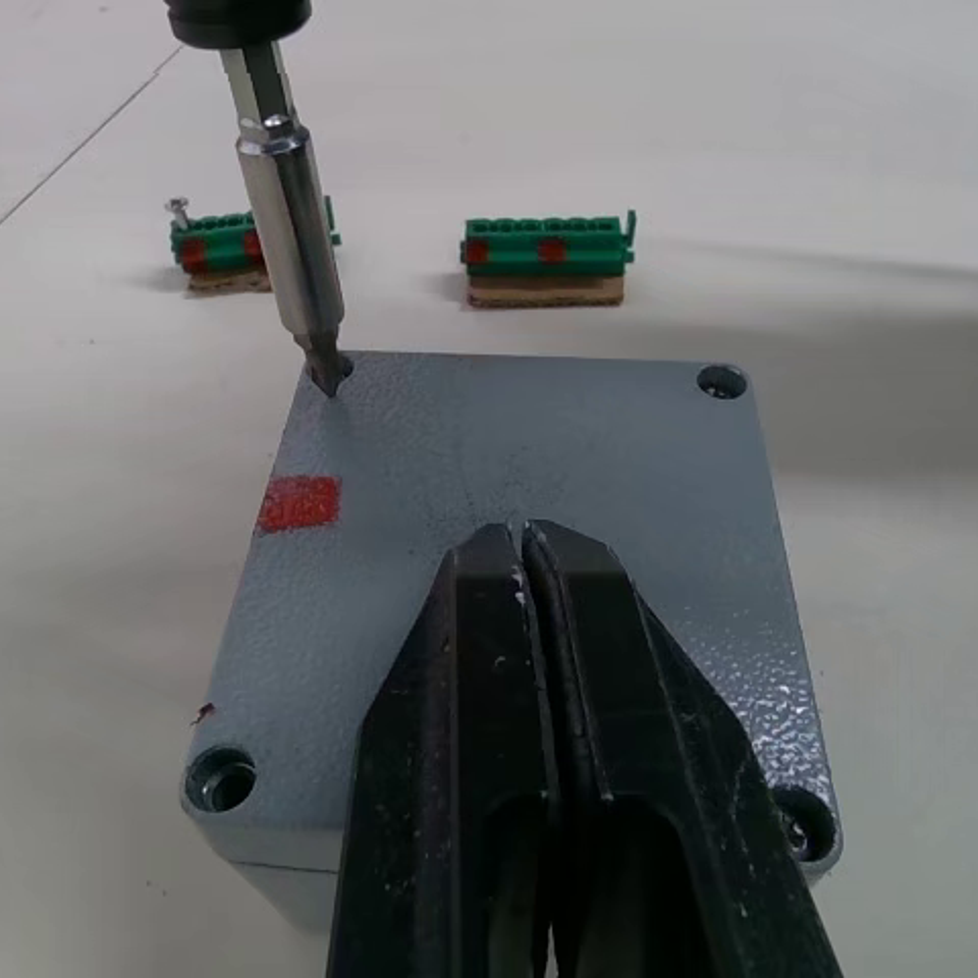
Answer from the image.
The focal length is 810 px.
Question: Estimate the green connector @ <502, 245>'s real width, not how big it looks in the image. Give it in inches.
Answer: Around 0.6 in across.

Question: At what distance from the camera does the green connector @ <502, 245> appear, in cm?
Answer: Somewhere near 22.3 cm.

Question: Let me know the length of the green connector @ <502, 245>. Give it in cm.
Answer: It's about 4.8 cm long.

